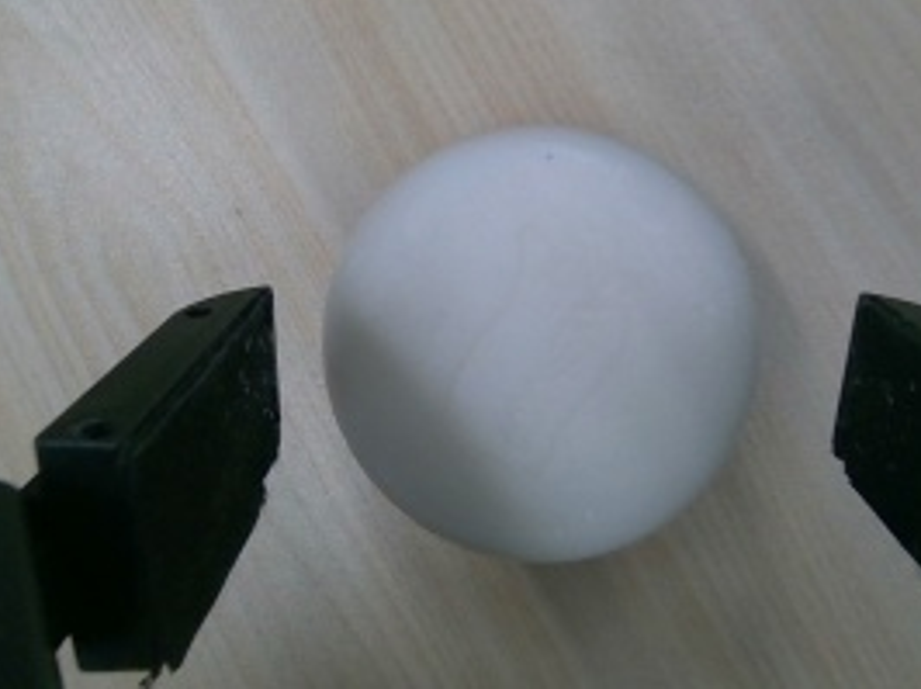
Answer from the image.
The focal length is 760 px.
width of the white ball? 0.062 m
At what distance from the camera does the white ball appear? 0.106 m
